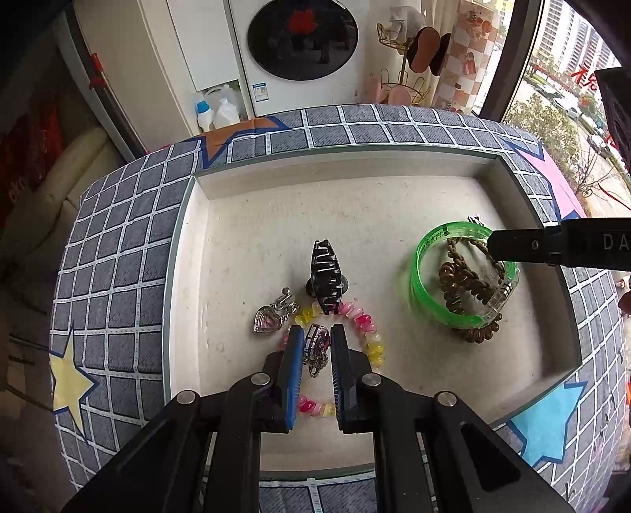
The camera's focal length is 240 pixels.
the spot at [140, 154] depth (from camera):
775 mm
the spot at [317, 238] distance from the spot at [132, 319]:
173 mm
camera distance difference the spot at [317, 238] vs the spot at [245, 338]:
27 mm
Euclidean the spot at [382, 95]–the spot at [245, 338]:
1225 mm
